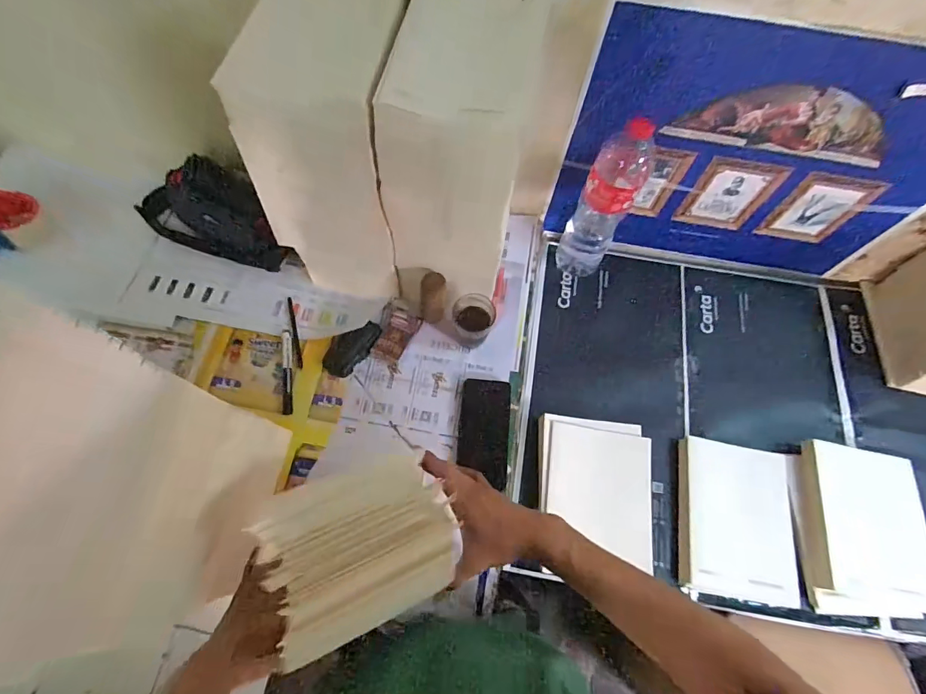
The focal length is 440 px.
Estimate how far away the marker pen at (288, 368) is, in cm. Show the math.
Opposite edges: (288, 331), (287, 415)
True size across the line of sight: about 13.8 cm
Size in the image = sqrt((288 - 287)^2 + (415 - 331)^2) = 84 px
Distance = focal length * true size / size in the image = 440 * 13.8 / 84 = 72.3 cm
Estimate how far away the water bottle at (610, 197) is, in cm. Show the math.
Opposite edges: (648, 118), (563, 272)
True size across the line of sight: about 30.6 cm
Size in the image = sqrt((648 - 563)^2 + (272 - 118)^2) = 176 px
Distance = focal length * true size / size in the image = 440 * 30.6 / 176 = 76.5 cm
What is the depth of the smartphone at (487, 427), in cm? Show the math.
Opposite edges: (499, 380), (494, 488)
True size across the line of sight: about 17.0 cm
Size in the image = sqrt((499 - 494)^2 + (488 - 380)^2) = 108 px
Distance = focal length * true size / size in the image = 440 * 17.0 / 108 = 69.3 cm
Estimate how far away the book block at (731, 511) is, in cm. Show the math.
Opposite edges: (739, 446), (739, 600)
True size across the line of sight: about 24.4 cm
Size in the image = 600 - 446 = 154 px
Distance = focal length * true size / size in the image = 440 * 24.4 / 154 = 69.7 cm
